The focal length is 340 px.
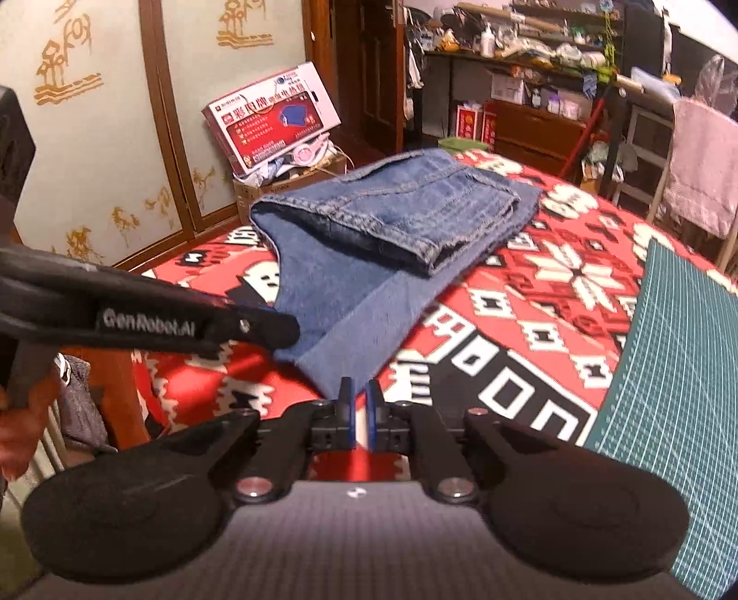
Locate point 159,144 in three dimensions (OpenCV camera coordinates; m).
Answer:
(-0.760, -0.617, 1.066)

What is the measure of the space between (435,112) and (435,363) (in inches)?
93.52

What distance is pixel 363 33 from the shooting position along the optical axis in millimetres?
1896

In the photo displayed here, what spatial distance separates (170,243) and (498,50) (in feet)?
5.95

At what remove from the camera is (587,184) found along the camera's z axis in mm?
1225

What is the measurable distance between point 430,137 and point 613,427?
7.759ft

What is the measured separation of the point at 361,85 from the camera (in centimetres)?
217.0

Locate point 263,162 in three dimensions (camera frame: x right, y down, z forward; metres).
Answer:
(-0.368, -0.561, 1.249)

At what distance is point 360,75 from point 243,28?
133.9 centimetres

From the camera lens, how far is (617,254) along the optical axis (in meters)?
0.28

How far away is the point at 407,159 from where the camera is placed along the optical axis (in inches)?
14.68

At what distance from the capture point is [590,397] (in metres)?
0.17

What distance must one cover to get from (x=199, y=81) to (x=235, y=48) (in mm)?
211

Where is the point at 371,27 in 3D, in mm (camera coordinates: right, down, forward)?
(107, -1826, 1726)

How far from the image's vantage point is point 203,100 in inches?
43.56

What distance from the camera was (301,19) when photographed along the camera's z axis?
115.8cm

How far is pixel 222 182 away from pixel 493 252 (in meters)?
1.39

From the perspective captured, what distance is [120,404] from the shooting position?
29.90 inches

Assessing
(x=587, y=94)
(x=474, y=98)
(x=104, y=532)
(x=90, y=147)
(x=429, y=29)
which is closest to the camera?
(x=104, y=532)

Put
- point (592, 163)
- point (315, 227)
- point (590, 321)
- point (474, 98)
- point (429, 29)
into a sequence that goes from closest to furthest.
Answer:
1. point (590, 321)
2. point (315, 227)
3. point (592, 163)
4. point (429, 29)
5. point (474, 98)

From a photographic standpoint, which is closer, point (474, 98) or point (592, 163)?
point (592, 163)

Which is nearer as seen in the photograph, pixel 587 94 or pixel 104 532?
pixel 104 532

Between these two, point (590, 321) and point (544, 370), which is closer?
point (544, 370)
